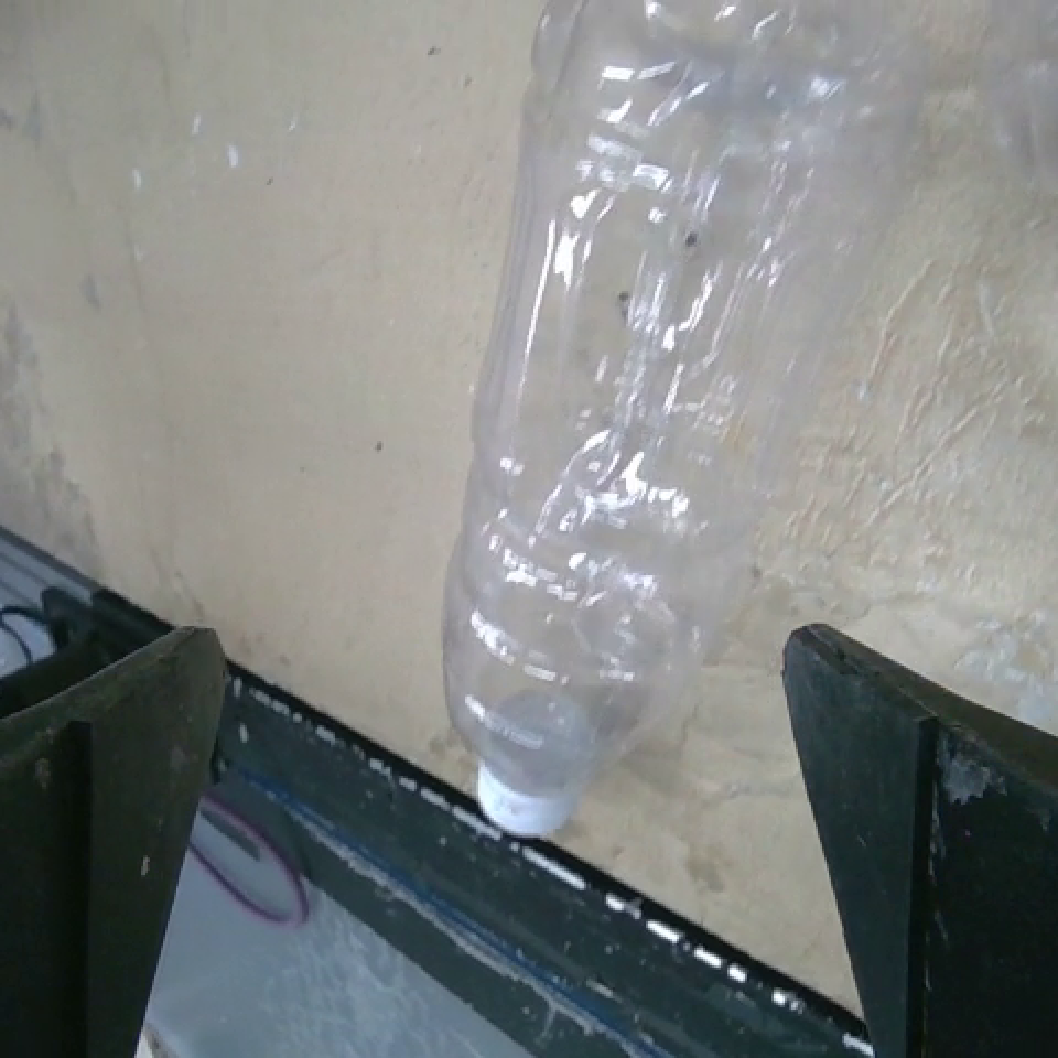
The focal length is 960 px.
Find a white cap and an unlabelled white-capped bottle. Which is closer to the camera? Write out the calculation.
White cap: at (530, 814), depth ~ 26.1 cm
Unlabelled white-capped bottle: at (717, 133), depth ~ 19.2 cm
Depths: 19.2 < 26.1
Answer: unlabelled white-capped bottle
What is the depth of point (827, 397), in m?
0.198
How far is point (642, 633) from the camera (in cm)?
19.5
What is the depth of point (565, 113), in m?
0.216
